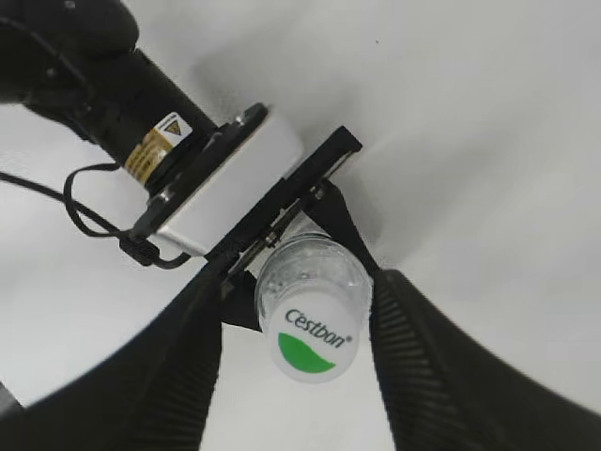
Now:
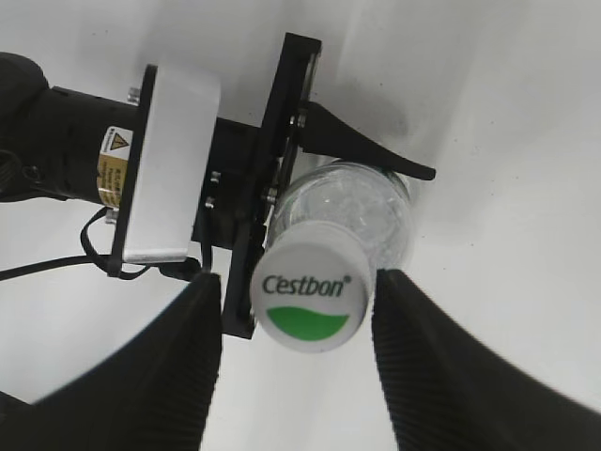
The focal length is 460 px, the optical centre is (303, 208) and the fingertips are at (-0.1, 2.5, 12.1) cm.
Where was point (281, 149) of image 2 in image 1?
[287, 204]
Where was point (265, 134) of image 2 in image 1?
[286, 188]
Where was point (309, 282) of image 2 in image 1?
[321, 328]
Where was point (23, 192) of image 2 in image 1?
[57, 115]
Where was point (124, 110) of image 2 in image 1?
[189, 105]
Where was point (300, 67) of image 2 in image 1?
[337, 155]
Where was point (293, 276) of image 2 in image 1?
[311, 318]
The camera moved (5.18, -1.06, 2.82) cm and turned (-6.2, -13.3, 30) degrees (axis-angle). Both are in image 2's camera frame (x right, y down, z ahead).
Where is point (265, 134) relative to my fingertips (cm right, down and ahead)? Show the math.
In image 1: (286, 188)
Lens distortion: small
With the camera's turn undone = (286, 188) rotated by (6.2, 13.3, -30) degrees = (368, 123)
Parallax in x = 368 − 265 = 103 px
Pixels from centre = 368 − 303 = 65 px
Depth = (focal length × move right − pixels from centre × move ahead) ÷ parallax = (460 × 5.18 − 65 × 2.82) ÷ 103 = (2382.8 − 183.3) ÷ 103 = 2199.5 ÷ 103 = 21.4 cm
Right of the camera = (x − centre x) × depth ÷ focal length = (265 − 303) × 21.4 ÷ 460 = -1.8 cm
Down from the camera = (y − centre y) × depth ÷ focal length = (134 − 208) × 21.4 ÷ 460 = -3.4 cm
From the fingertips = (right, down, depth) − fingertips = (-1.8, -3.4, 21.4) − (-0.1, 2.5, 12.1) = (-1.7, -5.9, 9.3) cm
Would the fingertips close on that exact spot? no
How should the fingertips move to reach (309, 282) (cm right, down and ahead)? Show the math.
In image 1: (321, 328)
Lens distortion: small
With the camera's turn undone = (321, 328) rotated by (6.2, 13.3, -30) degrees = (472, 229)
Parallax in x = 472 − 309 = 163 px
Pixels from centre = 472 − 303 = 169 px
Depth = (focal length × move right − pixels from centre × move ahead) ÷ parallax = (460 × 5.18 − 169 × 2.82) ÷ 163 = (2382.8 − 476.58) ÷ 163 = 1906.22 ÷ 163 = 11.7 cm
Right of the camera = (x − centre x) × depth ÷ focal length = (309 − 303) × 11.7 ÷ 460 = 0.2 cm
Down from the camera = (y − centre y) × depth ÷ focal length = (282 − 208) × 11.7 ÷ 460 = 1.9 cm
From the fingertips = (right, down, depth) − fingertips = (0.2, 1.9, 11.7) − (-0.1, 2.5, 12.1) = (0.3, -0.6, -0.4) cm
Would the fingertips close on that exact spot? yes
